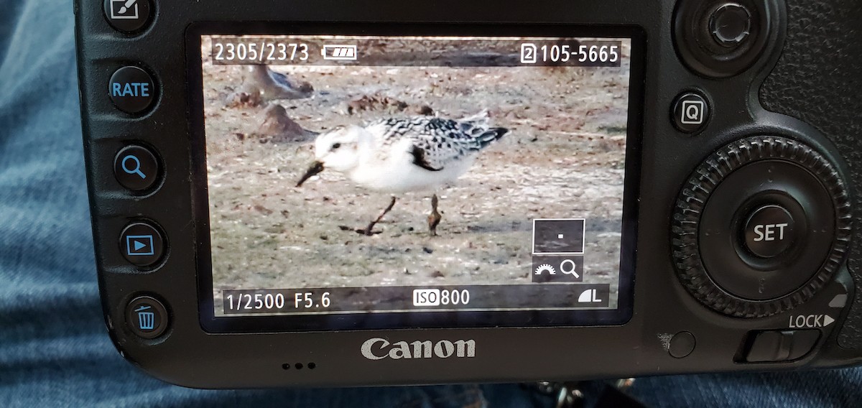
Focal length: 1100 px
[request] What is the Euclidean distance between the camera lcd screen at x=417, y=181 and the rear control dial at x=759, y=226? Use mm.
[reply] 53
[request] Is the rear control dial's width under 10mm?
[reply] No.
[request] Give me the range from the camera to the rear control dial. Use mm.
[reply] 168
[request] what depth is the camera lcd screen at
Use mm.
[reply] 167
